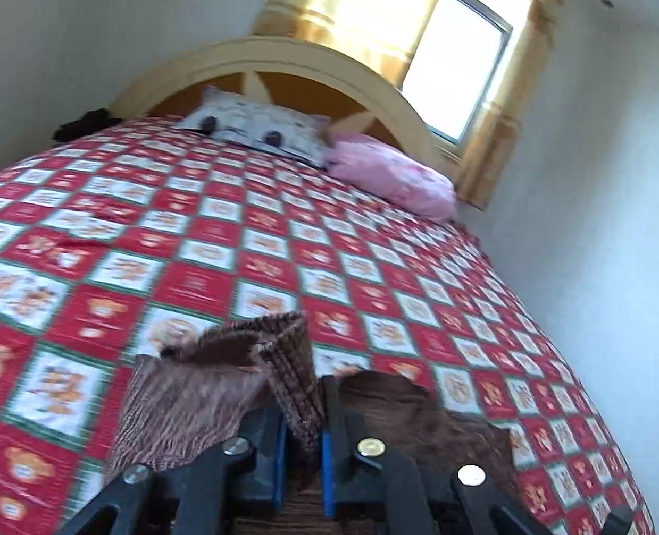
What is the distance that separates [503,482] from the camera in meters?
0.283

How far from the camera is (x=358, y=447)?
0.073 m

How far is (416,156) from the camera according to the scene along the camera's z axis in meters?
1.631

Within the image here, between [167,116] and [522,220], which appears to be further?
[522,220]

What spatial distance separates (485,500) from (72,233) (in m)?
0.532

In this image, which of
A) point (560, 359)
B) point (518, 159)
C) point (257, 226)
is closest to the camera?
point (257, 226)

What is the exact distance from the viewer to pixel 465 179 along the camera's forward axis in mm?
1681

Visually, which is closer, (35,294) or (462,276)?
(35,294)

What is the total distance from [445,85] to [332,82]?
2.306ft

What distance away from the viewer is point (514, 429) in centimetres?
40.4

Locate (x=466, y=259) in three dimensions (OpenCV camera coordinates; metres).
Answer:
(0.487, -0.036, 1.082)

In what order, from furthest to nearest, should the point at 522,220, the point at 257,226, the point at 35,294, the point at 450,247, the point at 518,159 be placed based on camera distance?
1. the point at 522,220
2. the point at 518,159
3. the point at 450,247
4. the point at 257,226
5. the point at 35,294

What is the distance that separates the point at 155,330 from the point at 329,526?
25.3cm

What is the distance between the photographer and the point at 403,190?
128.3 centimetres

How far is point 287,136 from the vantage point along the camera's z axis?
1239mm

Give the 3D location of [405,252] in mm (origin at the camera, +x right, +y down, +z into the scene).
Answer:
(200, -41, 838)

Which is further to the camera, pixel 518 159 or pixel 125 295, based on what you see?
pixel 518 159

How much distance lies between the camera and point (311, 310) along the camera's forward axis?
0.448 m

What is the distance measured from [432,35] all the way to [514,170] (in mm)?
960

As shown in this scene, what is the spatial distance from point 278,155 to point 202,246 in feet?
2.840

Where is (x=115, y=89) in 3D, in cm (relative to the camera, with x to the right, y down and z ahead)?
(-107.3, -97.0, 123.2)

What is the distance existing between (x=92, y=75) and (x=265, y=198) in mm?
1453

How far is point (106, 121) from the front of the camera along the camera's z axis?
1210 millimetres
